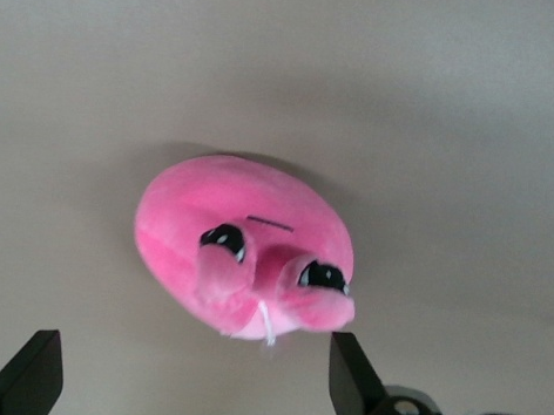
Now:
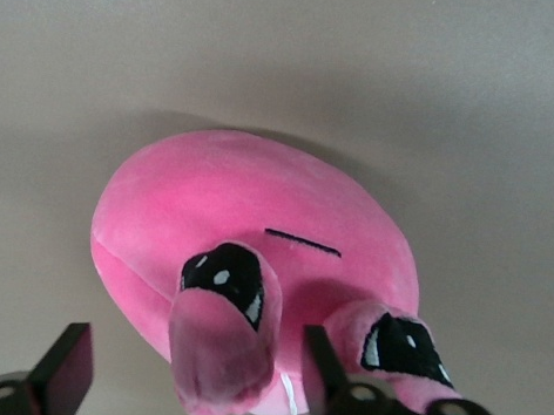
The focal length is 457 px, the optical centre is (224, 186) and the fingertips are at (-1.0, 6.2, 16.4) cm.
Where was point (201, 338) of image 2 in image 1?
[211, 267]
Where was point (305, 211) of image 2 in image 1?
[272, 205]
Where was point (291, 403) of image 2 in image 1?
[267, 327]
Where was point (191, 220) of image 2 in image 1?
[203, 213]
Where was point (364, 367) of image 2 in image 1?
[299, 286]
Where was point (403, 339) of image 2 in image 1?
[323, 273]
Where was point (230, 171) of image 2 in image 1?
[226, 182]
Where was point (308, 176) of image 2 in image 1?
[274, 184]
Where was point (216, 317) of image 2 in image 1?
[219, 257]
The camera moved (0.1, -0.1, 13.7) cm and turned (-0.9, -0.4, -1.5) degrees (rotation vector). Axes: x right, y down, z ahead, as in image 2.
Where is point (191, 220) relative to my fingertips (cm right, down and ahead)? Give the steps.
Match in image 1: (203, 213)
Lens distortion: small
Corrected for the turn = (203, 213) rotated by (0.9, 0.4, 1.5) degrees = (206, 205)
Parallax in x = 206 - 191 = 15 px
Pixels from centre = 206 - 224 = -18 px
Depth = (focal length * move right - pixels from centre * move ahead) / parallax = (457 * 0.1 - (-18) * 13.7) / 15 = (45.7 - (-246.6)) / 15 = 292.3 / 15 = 19.5 cm
Right of the camera = (x - centre x) * depth / focal length = (191 - 224) * 19.5 / 457 = -1.4 cm
Down from the camera = (y - centre y) * depth / focal length = (220 - 186) * 19.5 / 457 = 1.5 cm
Offset = (right, down, depth) - fingertips = (-1.4, 1.5, 19.5) - (-1.0, 6.2, 16.4) = (-0.4, -4.7, 3.1) cm
Would closing now pinch that exact spot? no
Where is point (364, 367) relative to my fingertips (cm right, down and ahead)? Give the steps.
Match in image 1: (299, 286)
Lens distortion: small
Corrected for the turn = (299, 286) rotated by (0.9, 0.4, 1.5) degrees = (299, 281)
Parallax in y = 281 - 367 = -86 px
Pixels from centre = 281 - 186 = 95 px
Depth = (focal length * move down - pixels from centre * move ahead) / parallax = (457 * (-0.1) - 95 * 13.7) / (-86) = (-45.7 - 1301.5) / (-86) = -1347.2 / (-86) = 15.7 cm
Right of the camera = (x - centre x) * depth / focal length = (364 - 224) * 15.7 / 457 = 4.8 cm
Down from the camera = (y - centre y) * depth / focal length = (367 - 186) * 15.7 / 457 = 6.2 cm
Offset = (right, down, depth) - fingertips = (4.8, 6.2, 15.7) - (-1.0, 6.2, 16.4) = (5.8, 0.0, -0.7) cm
Would closing now pinch that exact spot? no
